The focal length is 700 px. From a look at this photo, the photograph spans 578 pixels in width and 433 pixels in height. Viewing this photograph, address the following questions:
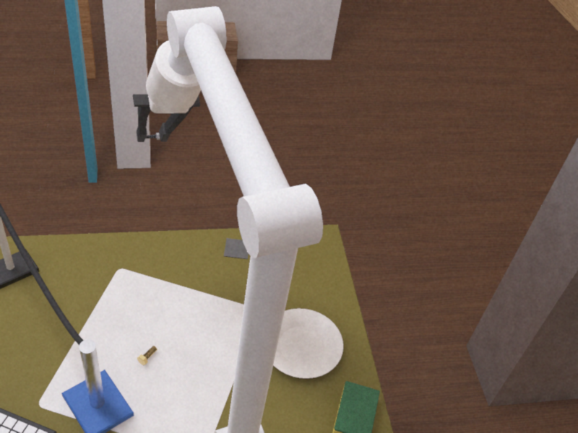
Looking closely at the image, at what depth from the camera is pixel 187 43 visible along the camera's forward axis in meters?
0.831

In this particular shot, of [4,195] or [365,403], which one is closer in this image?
[365,403]

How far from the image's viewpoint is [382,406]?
1255mm

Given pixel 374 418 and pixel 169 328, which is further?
pixel 169 328

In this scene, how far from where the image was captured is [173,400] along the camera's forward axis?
3.993 ft

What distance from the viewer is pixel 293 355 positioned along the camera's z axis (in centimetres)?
130.2

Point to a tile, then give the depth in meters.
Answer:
(235, 249), 1.467 meters

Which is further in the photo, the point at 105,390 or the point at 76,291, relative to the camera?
the point at 76,291

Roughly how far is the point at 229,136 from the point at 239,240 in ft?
2.636

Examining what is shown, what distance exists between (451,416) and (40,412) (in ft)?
4.956

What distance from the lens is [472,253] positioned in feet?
9.225

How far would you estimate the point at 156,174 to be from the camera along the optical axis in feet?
9.585

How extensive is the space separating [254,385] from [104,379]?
50.0cm

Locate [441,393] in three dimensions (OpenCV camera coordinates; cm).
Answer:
(51.4, 59.7, 235.4)

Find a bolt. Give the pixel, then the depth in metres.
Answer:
(147, 356), 1.256 metres

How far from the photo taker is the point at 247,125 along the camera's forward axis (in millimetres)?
693

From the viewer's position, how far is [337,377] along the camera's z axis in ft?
4.215

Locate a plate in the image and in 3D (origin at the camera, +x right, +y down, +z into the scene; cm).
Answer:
(308, 344), at (3.6, 24.2, 132.2)

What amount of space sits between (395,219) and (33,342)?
1.876m

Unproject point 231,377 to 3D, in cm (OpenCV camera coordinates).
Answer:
(-10.4, 29.0, 126.1)
